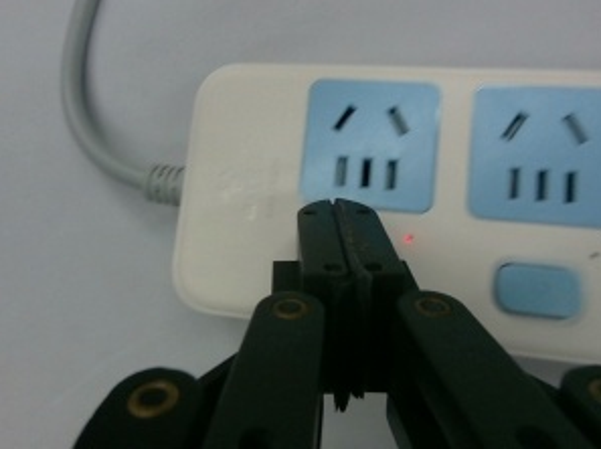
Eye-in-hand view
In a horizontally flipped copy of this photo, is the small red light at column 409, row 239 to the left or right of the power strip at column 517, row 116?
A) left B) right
B)

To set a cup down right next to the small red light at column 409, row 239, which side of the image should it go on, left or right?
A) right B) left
A)

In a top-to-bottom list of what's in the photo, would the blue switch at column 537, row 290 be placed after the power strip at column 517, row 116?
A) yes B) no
A)

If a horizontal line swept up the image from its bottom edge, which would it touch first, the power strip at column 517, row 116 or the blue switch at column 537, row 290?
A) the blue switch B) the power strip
A)

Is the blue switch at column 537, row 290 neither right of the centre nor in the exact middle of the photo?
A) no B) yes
A)

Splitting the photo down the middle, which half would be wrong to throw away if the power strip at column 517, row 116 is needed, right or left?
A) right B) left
A)

